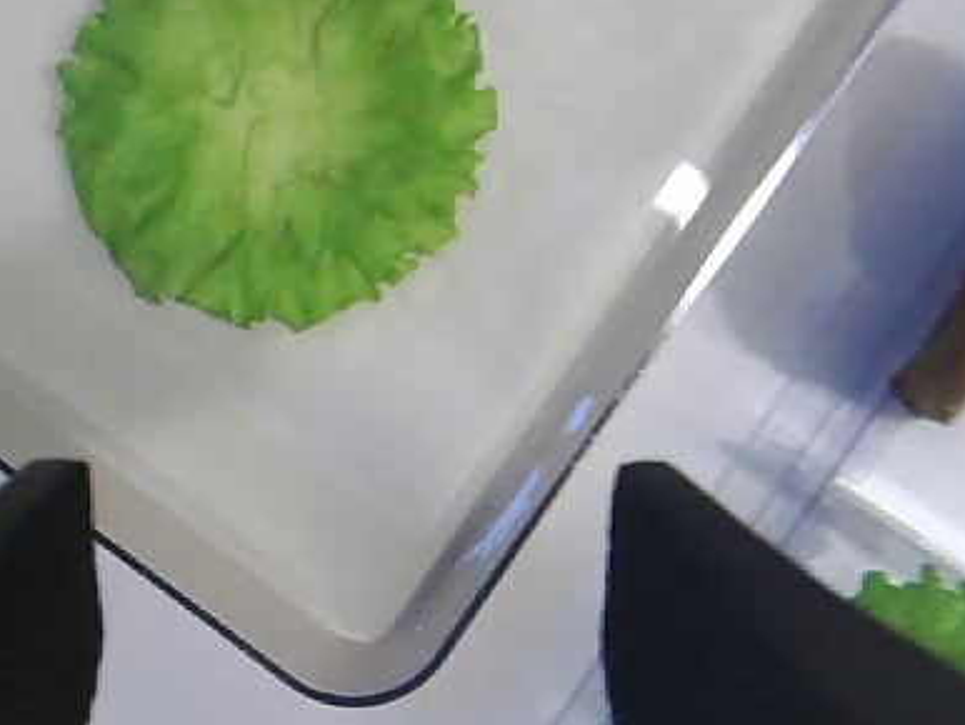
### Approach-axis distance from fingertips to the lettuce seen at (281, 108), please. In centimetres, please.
Something like 21.0 cm.

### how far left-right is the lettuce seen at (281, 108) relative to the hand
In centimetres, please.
Probably 2.0 cm to the left.

